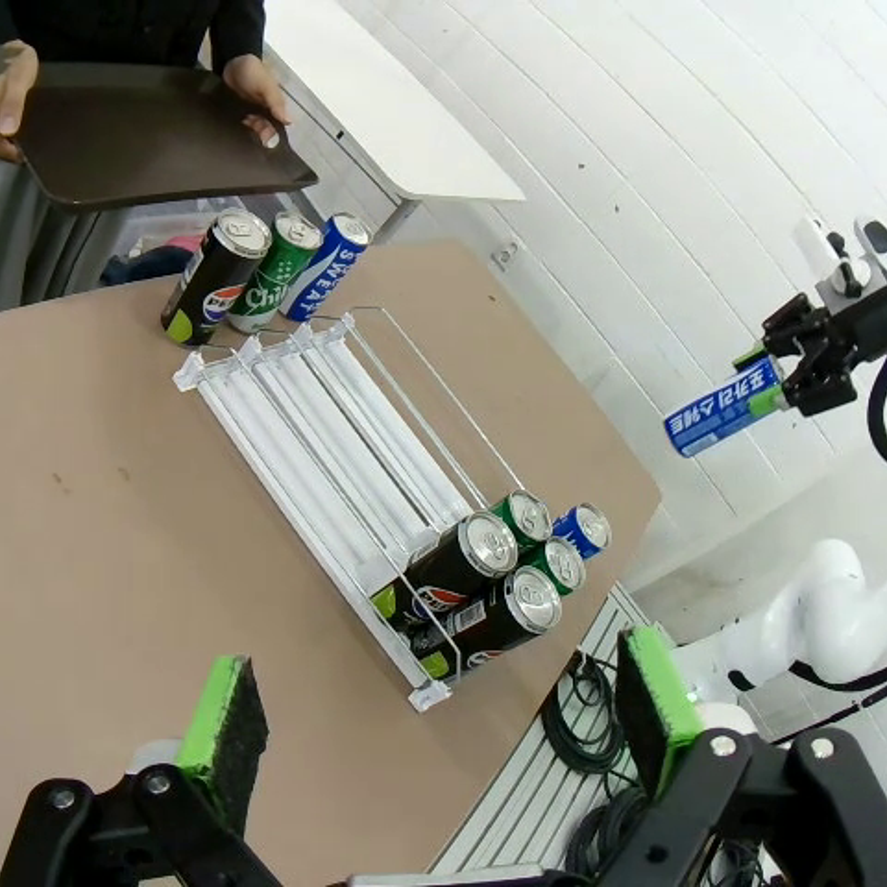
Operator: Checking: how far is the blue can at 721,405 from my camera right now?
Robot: 61.6 cm.
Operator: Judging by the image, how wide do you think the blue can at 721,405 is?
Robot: 4.5 cm.
